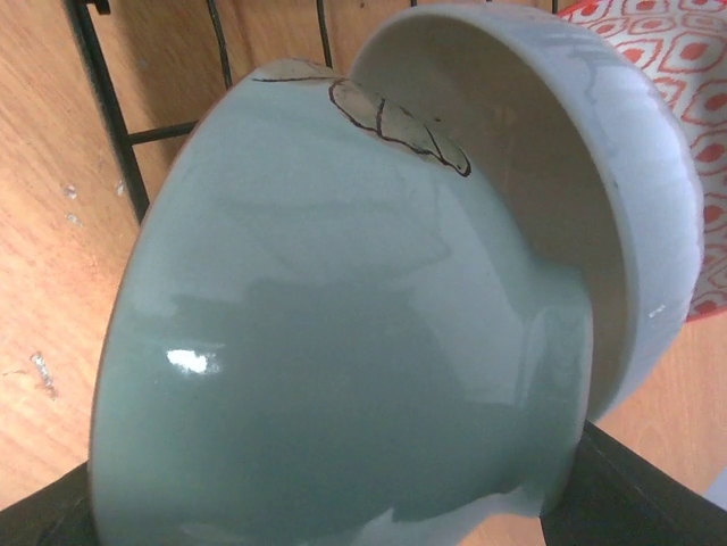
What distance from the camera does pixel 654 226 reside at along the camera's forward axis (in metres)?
0.078

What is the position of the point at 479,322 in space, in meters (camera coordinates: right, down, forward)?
(0.019, 0.008, 0.071)

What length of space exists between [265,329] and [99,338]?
0.402 feet

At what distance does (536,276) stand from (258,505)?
0.059m

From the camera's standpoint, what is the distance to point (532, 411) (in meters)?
0.076

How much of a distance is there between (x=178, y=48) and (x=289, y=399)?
13.0 centimetres

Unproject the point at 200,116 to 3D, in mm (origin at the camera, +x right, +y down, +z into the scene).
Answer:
(-54, -52, 151)

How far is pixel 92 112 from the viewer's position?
13.7 cm

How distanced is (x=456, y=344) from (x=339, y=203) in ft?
0.092

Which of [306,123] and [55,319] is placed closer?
[306,123]

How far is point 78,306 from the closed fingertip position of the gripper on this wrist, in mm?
111

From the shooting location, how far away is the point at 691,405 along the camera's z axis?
0.422 m

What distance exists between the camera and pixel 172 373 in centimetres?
5.9

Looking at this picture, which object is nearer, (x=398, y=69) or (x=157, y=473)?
(x=157, y=473)

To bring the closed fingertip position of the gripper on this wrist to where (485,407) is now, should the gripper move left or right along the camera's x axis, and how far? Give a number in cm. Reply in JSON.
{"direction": "right", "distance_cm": 1.9}

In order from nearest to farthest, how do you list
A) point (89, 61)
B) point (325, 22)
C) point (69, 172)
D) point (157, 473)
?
point (157, 473), point (89, 61), point (69, 172), point (325, 22)

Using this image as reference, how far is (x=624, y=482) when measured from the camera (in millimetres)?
67

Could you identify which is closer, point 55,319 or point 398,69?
point 398,69

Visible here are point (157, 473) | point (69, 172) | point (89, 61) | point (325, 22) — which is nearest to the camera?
point (157, 473)

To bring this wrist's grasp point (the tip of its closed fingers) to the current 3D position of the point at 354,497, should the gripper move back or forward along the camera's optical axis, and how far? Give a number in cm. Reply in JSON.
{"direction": "back", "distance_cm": 3.1}

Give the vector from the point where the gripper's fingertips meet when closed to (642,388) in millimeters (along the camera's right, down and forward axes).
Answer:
(231, 64, 268)

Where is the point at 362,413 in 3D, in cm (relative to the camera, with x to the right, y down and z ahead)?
(0.0, 2.1, 6.4)

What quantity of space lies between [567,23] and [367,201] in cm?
6.2

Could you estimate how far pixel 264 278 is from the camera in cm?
6.2

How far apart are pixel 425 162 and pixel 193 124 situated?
3.96 inches

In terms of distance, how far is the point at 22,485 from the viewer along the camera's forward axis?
0.507 feet

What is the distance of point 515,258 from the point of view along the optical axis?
0.078 m
